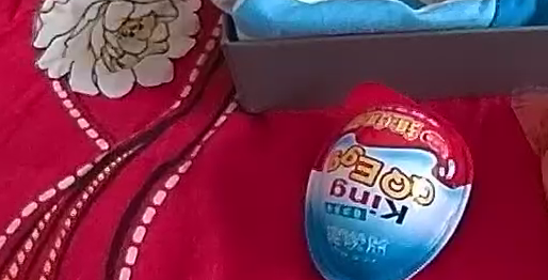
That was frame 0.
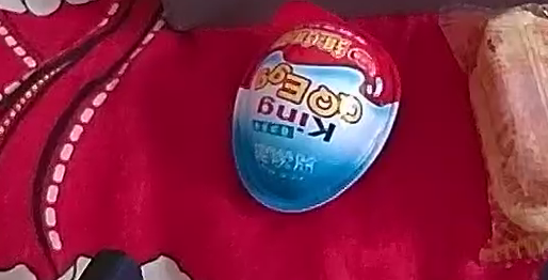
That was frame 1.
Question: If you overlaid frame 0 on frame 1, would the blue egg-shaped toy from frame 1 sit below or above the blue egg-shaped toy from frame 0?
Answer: Above

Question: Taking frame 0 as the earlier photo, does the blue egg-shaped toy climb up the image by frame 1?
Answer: Yes

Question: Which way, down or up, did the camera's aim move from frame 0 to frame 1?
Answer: Down

